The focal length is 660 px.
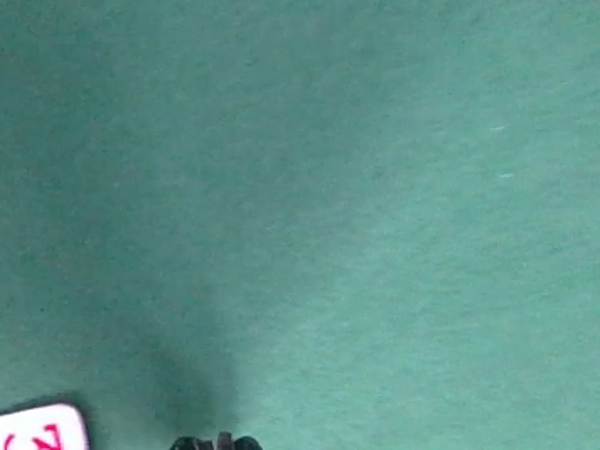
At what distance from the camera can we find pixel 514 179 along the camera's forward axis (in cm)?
9.6

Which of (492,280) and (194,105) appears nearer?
(194,105)

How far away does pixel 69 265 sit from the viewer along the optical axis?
8.4 cm

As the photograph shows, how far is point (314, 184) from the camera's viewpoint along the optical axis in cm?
8.9

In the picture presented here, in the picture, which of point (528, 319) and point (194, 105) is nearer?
point (194, 105)

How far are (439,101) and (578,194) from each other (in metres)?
0.027

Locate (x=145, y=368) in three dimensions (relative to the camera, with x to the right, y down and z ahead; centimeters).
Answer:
(-2.2, 2.1, 9.3)

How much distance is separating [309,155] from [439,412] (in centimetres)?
5.1

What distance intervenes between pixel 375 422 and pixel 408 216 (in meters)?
0.036

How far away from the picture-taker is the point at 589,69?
93 mm

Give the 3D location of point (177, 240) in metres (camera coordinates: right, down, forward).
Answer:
(-0.016, 0.002, 0.086)

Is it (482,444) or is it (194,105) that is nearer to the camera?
(194,105)

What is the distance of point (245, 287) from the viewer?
0.301 feet

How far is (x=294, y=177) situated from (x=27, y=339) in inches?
1.68

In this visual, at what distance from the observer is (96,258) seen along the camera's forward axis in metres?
0.084

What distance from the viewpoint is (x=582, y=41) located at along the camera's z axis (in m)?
0.091

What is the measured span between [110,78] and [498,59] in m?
0.049

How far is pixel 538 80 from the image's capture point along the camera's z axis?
0.091m

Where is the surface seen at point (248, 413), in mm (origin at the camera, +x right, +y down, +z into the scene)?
(-8, 29, 101)

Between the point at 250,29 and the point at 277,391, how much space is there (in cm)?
5.4

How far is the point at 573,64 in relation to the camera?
92 mm
